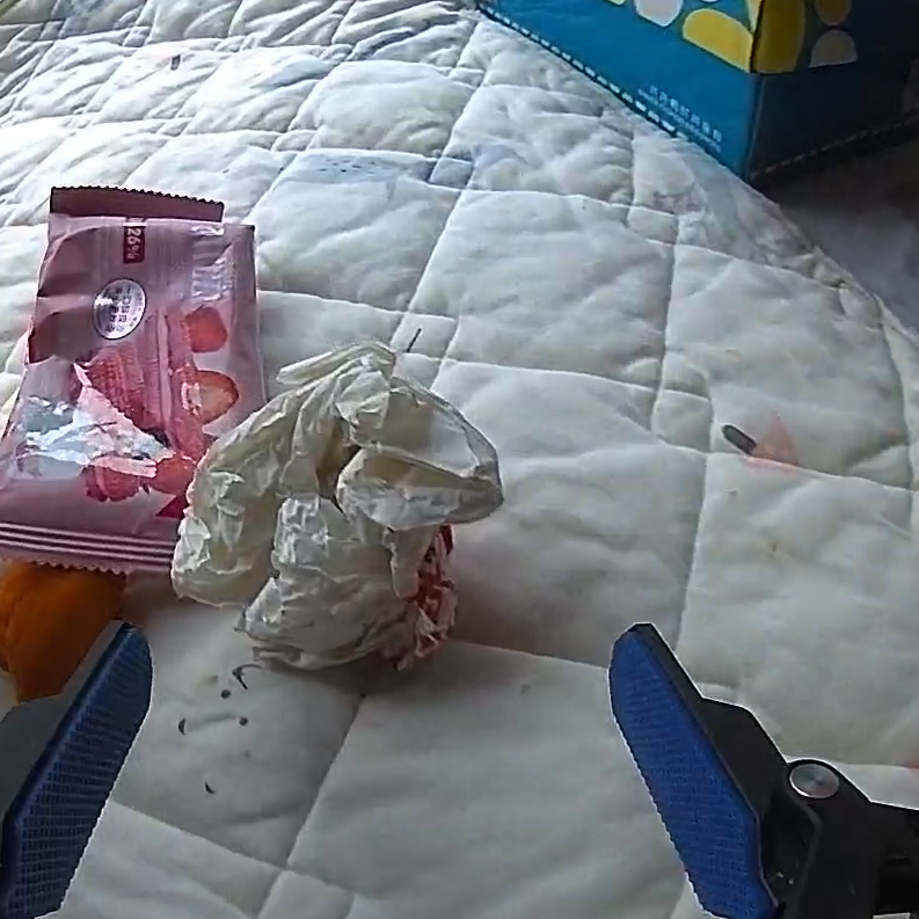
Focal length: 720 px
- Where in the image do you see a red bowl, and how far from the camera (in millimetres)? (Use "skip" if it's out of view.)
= skip
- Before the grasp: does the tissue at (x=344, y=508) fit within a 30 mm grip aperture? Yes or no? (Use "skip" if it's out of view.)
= No
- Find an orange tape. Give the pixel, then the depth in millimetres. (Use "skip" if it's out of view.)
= skip
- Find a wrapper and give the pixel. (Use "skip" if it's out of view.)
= (x=130, y=402)
